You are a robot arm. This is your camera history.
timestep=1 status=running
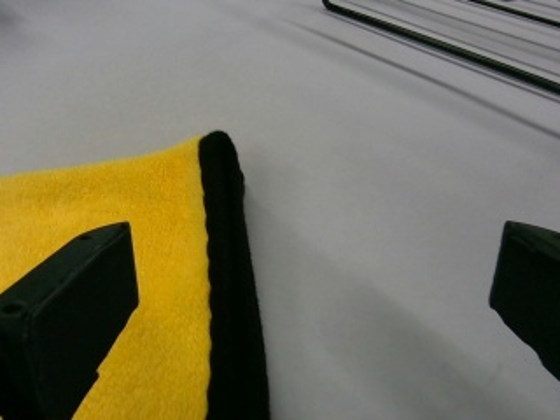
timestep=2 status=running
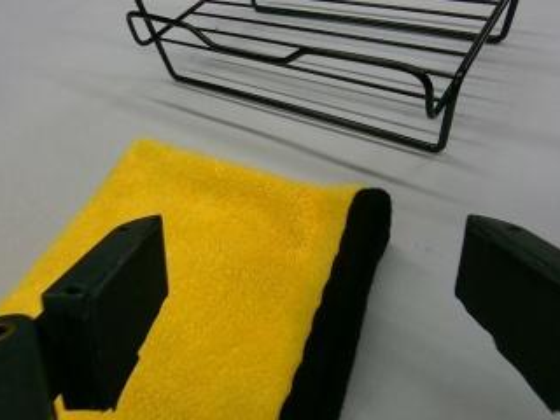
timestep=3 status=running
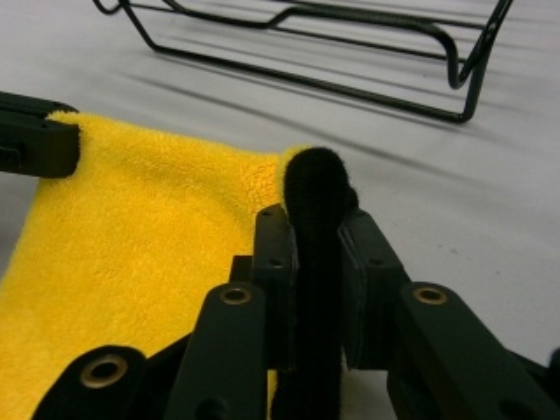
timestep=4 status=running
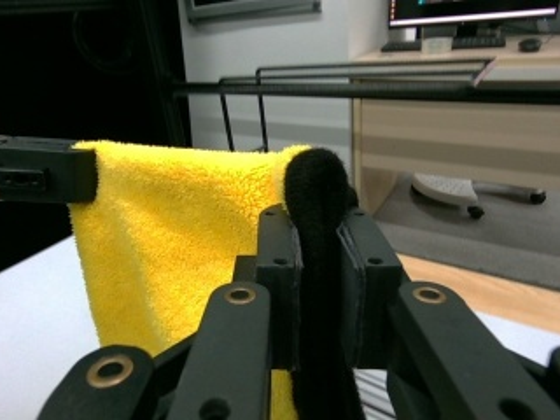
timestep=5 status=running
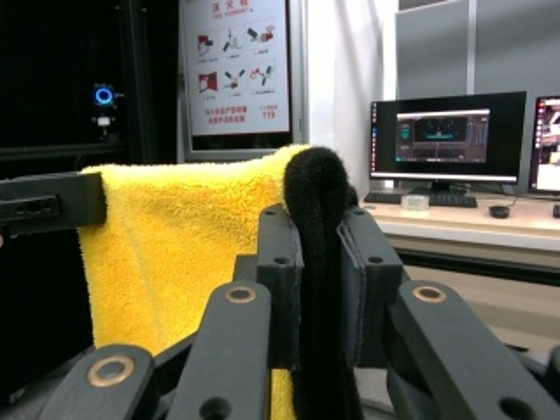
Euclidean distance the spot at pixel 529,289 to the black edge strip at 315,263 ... 140.2 cm
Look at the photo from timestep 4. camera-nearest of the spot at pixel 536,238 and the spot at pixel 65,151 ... the spot at pixel 65,151
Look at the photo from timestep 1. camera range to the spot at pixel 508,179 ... 16.5 cm
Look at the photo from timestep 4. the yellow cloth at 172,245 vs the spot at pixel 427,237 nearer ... the yellow cloth at 172,245
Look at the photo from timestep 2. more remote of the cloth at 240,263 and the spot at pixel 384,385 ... the cloth at 240,263
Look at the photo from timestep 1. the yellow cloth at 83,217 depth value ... 17.0 cm
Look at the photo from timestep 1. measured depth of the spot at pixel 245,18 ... 27.0 cm
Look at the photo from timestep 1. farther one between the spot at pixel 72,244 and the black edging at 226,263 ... the black edging at 226,263
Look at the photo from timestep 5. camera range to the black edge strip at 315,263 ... 8.9 cm
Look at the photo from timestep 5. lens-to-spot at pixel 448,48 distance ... 173.5 cm
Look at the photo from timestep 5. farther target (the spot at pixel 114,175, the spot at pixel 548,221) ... the spot at pixel 548,221
